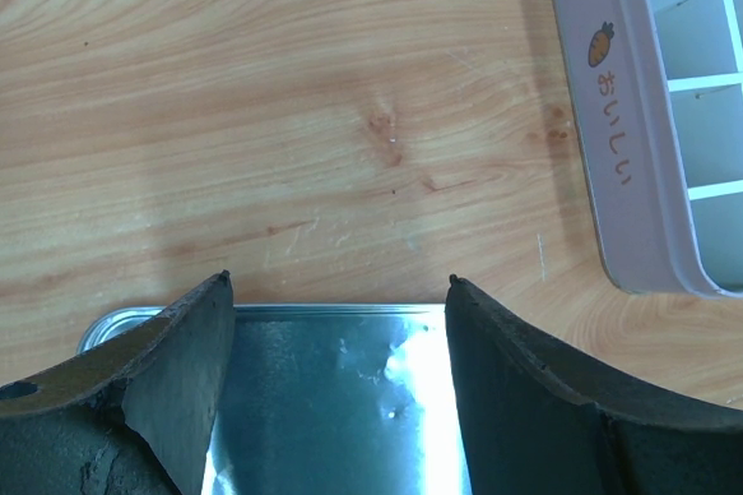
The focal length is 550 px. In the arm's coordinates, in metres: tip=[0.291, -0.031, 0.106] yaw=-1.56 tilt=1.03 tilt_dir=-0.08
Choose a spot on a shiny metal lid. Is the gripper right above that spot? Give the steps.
Shiny metal lid: pixel (342, 411)
Spot straight below the gripper: (305, 291)
Gap right in the image ≈ 0.017 m
Gap up in the image ≈ -0.051 m
Image right, in the arm's axes = (cos(yaw), sin(yaw)) = (cos(-1.56), sin(-1.56)) = (0.011, -1.000)
Image up, in the arm's axes = (-sin(yaw), cos(yaw)) = (1.000, 0.011)
Move = gap right × image right + gap up × image up = 0.017 × (0.011, -1.000) + (-0.051) × (1.000, 0.011) = (-0.051, -0.018) m
Target = tip + move = (0.291, -0.031) + (-0.051, -0.018) = (0.240, -0.049) m
Length of the move = √((-0.051)² + (-0.018)²) = 0.054 m
Lined up (within 0.02 m)? 0.054 ≥ 0.02, so no
